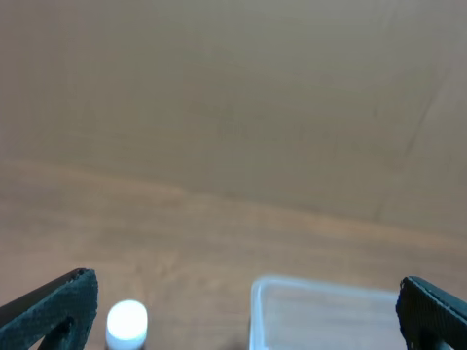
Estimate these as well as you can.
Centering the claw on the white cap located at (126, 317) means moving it 9cm to the left and 13cm down.
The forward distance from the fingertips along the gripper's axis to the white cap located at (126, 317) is 10cm.
